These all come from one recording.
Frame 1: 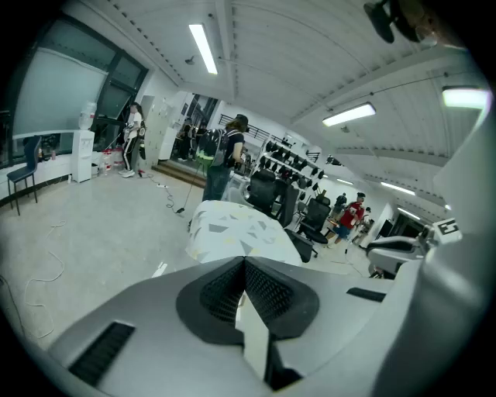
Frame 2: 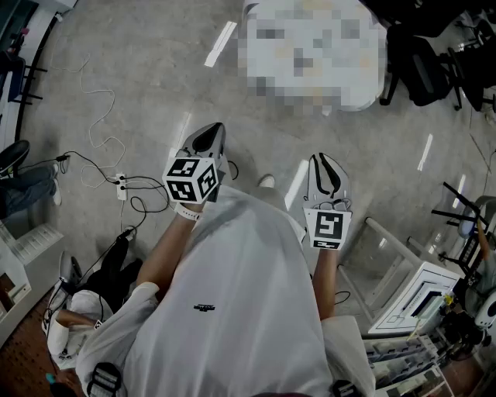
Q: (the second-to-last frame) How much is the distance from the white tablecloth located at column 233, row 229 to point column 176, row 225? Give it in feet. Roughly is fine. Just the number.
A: 4
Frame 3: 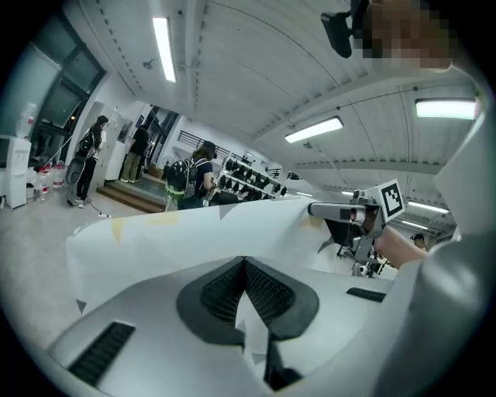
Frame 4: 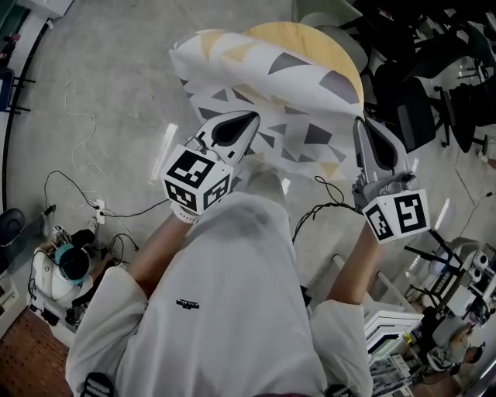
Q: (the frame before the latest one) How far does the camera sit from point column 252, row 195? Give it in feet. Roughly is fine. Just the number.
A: 10
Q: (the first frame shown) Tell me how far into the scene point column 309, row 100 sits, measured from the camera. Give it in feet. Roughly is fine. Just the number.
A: 6
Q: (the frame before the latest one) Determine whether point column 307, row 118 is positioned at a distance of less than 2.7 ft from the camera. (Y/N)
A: N
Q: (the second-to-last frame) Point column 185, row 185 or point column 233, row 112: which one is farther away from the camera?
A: point column 233, row 112
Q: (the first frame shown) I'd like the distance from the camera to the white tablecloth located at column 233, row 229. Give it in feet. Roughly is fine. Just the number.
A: 2
